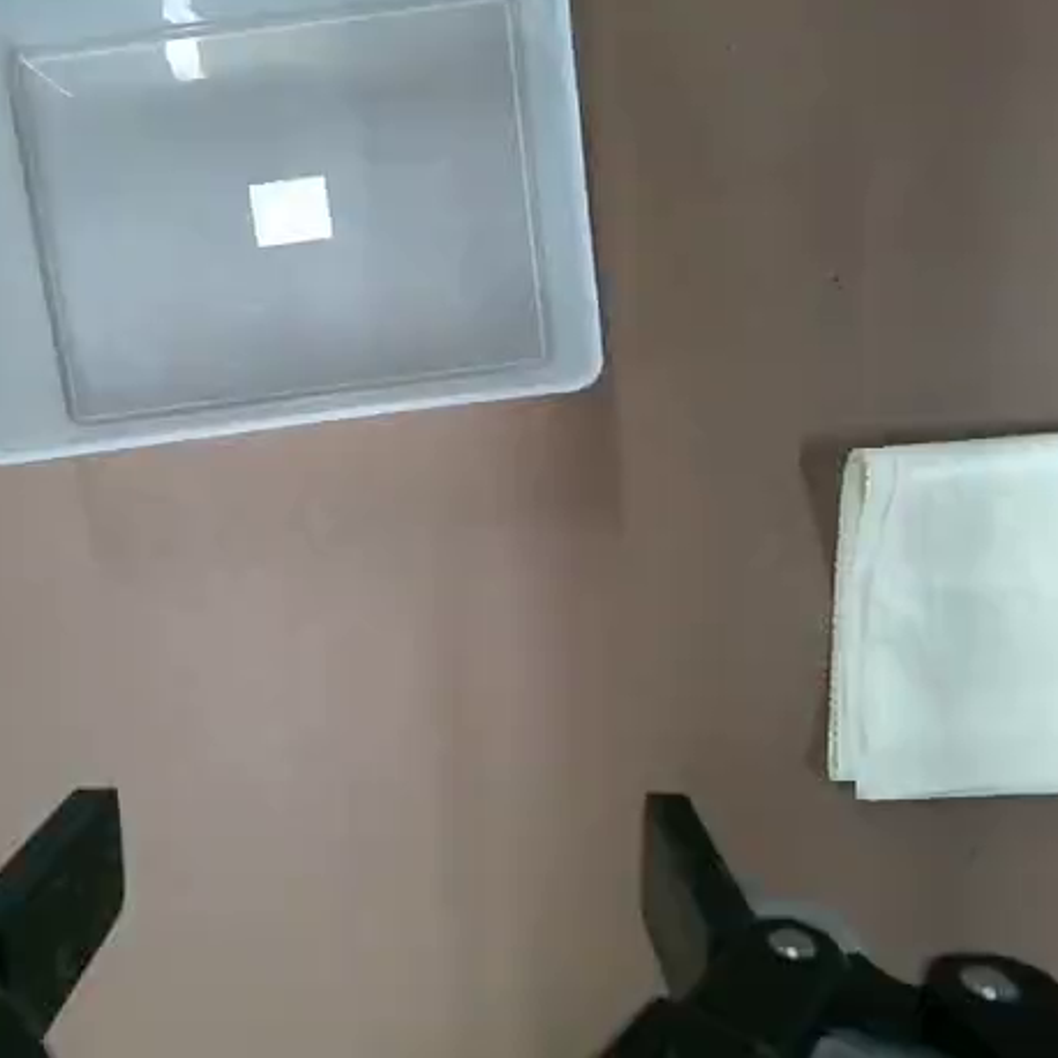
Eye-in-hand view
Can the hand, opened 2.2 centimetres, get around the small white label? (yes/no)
no

